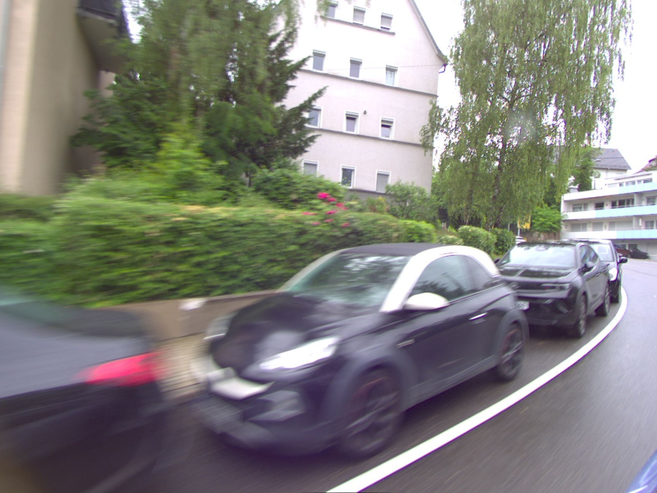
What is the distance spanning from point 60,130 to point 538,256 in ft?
41.8

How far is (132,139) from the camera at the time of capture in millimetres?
11812

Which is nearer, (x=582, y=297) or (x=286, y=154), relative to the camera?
(x=582, y=297)

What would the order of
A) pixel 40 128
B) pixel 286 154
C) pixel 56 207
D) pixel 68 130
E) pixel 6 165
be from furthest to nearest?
pixel 286 154, pixel 68 130, pixel 40 128, pixel 6 165, pixel 56 207

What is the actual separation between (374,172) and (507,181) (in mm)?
7253

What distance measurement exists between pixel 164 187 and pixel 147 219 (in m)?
1.82

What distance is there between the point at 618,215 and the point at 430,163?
140ft

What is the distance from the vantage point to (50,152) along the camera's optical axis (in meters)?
11.0

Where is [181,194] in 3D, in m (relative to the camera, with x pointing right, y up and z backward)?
(-2.47, 0.84, -7.00)

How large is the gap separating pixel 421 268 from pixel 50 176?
11.3 m

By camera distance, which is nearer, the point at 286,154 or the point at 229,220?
the point at 229,220

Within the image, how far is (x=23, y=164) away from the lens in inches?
362

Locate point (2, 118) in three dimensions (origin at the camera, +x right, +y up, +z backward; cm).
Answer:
(-687, 261, -896)

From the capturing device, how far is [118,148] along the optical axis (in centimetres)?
1174

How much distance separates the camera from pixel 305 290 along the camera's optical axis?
4.15m

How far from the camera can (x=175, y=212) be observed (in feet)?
18.9

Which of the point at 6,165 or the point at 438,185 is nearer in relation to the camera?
the point at 6,165

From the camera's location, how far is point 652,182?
4624cm

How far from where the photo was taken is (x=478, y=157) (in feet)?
67.7

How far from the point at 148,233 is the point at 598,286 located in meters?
7.52

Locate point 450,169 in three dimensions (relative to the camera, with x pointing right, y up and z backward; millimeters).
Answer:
(5383, 3259, -17716)

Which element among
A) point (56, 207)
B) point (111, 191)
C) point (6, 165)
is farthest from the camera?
point (6, 165)

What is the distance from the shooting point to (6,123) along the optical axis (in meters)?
8.98
